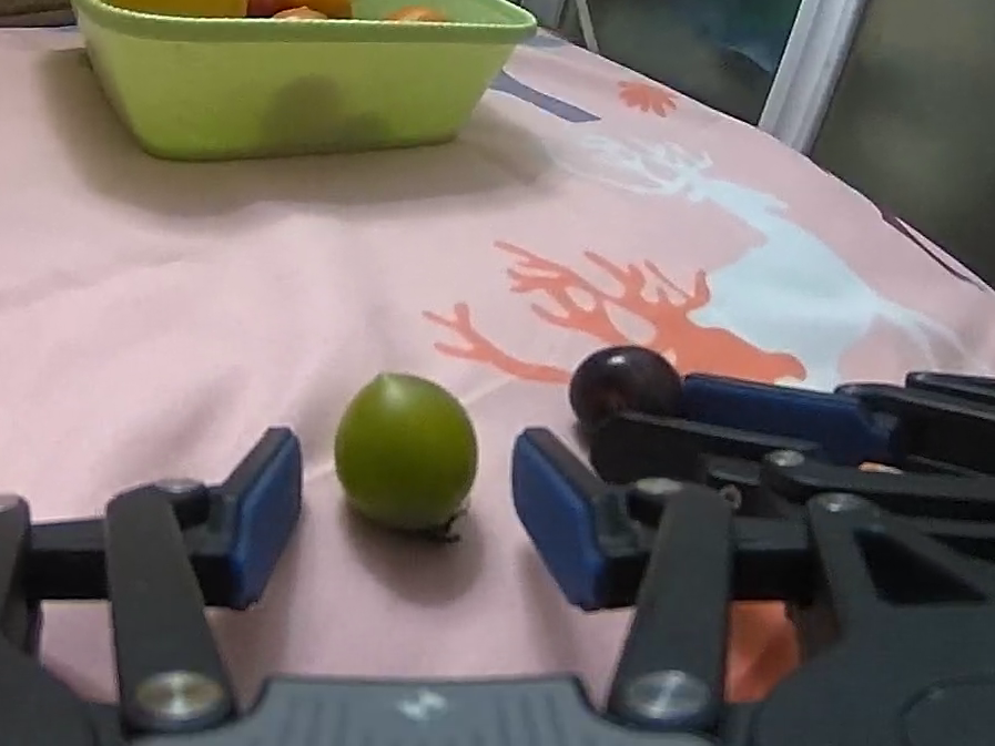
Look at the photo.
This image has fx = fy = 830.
Any idea how wide the green fruit is? -> 2.7 centimetres
